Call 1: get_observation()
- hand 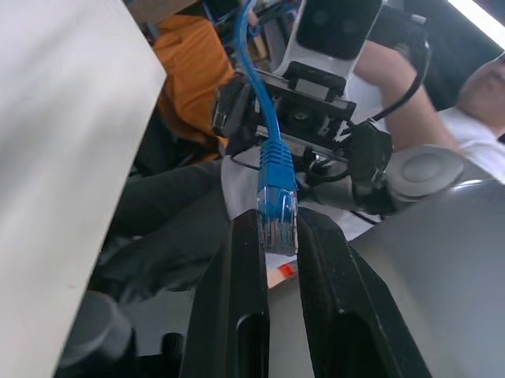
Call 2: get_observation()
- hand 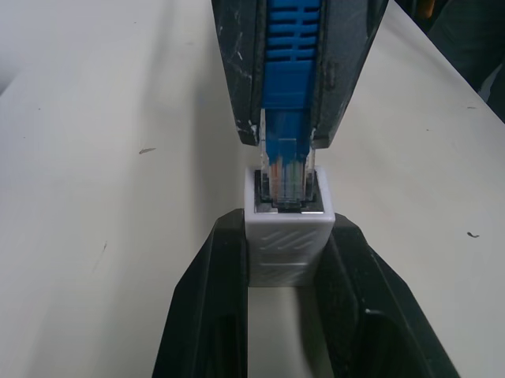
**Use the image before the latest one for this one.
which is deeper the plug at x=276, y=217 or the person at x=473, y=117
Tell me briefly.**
Farther: the person

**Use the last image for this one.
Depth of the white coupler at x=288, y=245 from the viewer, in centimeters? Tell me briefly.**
7.6 centimetres from the camera.

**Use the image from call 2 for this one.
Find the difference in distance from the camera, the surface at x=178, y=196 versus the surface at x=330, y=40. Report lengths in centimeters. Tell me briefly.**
Just about 5.3 centimetres.

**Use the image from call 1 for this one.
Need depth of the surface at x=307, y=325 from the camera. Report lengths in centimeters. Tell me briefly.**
7.4 centimetres, roughly.

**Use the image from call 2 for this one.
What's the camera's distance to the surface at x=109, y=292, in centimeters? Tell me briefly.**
It's about 9.1 centimetres away.

